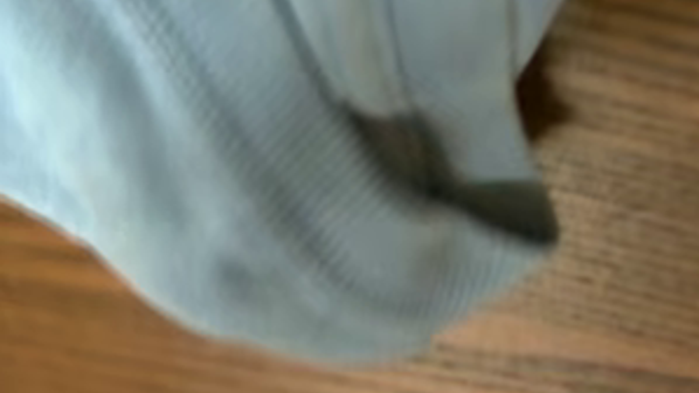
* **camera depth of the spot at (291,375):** 18.4 cm
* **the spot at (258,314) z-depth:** 15.1 cm
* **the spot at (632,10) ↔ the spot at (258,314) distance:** 8.7 cm
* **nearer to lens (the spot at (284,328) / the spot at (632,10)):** the spot at (632,10)
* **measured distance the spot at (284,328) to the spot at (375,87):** 5.7 cm
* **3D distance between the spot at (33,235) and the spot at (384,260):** 9.3 cm
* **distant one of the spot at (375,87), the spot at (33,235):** the spot at (33,235)
